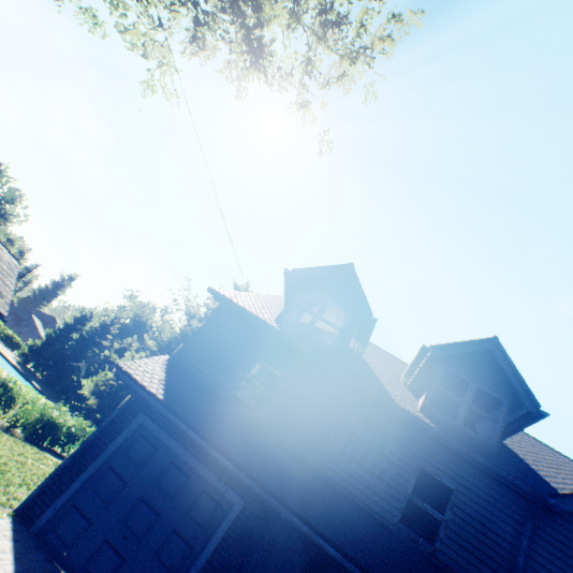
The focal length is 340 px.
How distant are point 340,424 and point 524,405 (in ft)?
16.4

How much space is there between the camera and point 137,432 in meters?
9.04

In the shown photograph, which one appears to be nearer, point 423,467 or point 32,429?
point 423,467

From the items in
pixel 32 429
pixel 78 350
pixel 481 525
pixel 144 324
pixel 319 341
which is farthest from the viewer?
pixel 144 324

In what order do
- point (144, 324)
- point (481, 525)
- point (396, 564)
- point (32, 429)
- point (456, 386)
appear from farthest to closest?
point (144, 324) → point (32, 429) → point (456, 386) → point (481, 525) → point (396, 564)

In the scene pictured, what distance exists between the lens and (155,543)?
766 cm

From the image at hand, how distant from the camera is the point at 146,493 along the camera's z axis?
8.23 metres

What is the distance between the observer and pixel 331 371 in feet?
32.0

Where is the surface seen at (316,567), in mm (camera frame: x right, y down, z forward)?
(649, 5889, 7305)

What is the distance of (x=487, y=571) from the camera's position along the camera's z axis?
283 inches

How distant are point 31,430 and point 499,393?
21833mm

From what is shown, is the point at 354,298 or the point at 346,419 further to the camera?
the point at 354,298

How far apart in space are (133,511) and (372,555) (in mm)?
5269

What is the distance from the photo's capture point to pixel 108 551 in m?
7.61

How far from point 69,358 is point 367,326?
54816 millimetres

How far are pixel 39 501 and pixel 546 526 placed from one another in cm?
1148

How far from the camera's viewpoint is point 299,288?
1245cm

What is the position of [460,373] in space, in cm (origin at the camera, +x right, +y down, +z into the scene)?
(524, 263, 1005)

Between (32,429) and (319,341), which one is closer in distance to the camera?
(319,341)

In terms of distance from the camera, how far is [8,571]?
6.06 meters

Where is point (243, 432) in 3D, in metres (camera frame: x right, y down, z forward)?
(-1.02, 3.56, 8.47)

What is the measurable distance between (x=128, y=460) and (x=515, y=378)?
10.4 meters

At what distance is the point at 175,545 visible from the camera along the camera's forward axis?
25.0ft
